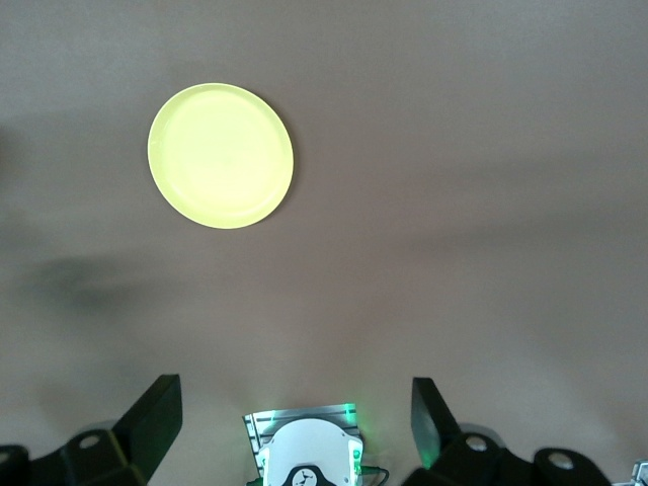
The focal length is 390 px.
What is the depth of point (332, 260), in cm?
57.3
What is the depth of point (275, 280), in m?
0.583
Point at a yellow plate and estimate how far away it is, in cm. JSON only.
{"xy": [219, 144], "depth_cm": 50.3}
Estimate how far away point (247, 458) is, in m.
0.722
